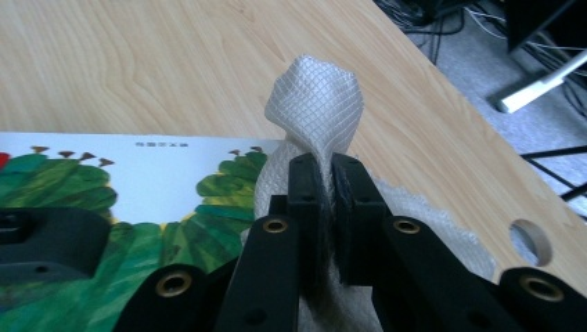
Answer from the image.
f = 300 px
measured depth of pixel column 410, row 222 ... 7.3 cm
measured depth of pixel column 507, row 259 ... 30.0 cm
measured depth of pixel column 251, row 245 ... 6.5 cm
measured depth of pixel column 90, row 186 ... 12.3 cm
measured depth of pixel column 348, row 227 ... 7.7 cm
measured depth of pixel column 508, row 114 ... 133.0 cm
